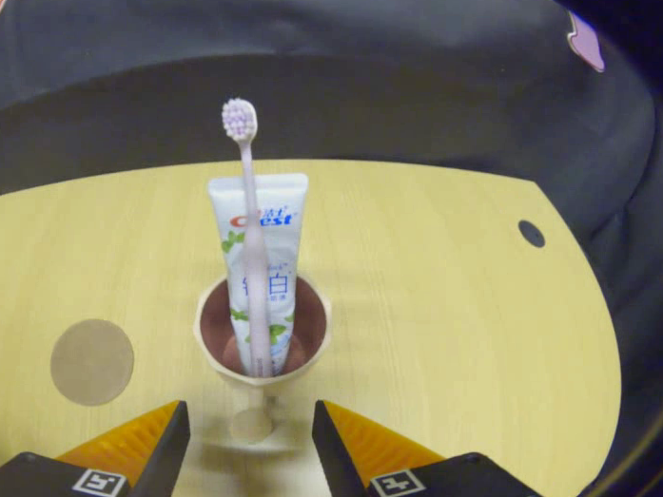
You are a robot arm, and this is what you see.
In this image, the depth of pixel (53,192) is roughly 34.9cm.
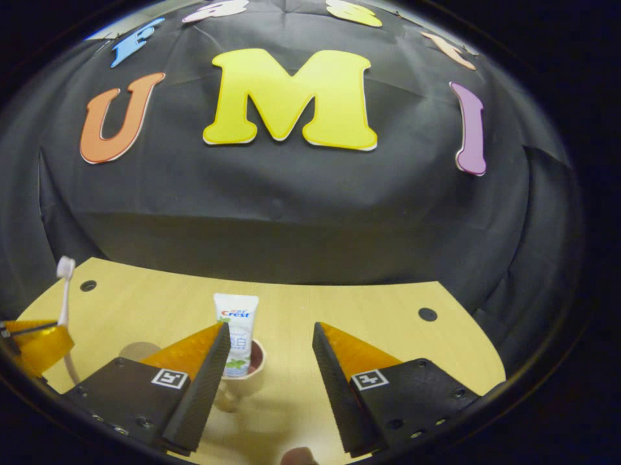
In this image, the depth of pixel (359,247) is roughly 48.5cm.
